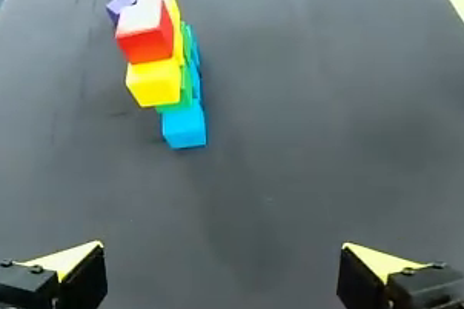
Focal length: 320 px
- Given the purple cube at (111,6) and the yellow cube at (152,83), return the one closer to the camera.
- the yellow cube
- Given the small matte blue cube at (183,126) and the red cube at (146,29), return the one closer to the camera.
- the red cube
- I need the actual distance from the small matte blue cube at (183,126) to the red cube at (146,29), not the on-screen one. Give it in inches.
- 3.6in
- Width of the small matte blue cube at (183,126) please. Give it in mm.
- 35mm
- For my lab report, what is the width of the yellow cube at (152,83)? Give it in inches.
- 1.4in
